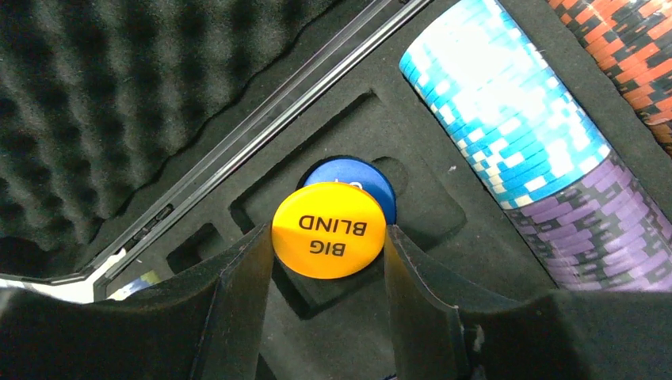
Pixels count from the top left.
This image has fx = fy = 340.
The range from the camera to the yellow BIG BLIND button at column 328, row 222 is 13.9 cm.
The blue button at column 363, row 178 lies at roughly 15.7 cm from the camera.
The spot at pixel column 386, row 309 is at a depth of 14.8 cm.
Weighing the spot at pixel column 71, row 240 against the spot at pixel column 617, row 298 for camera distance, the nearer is the spot at pixel column 617, row 298.
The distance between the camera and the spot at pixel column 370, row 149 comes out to 15.4 cm.
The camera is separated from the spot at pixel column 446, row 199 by 14.4 cm.
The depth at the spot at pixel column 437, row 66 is 11.6 cm.
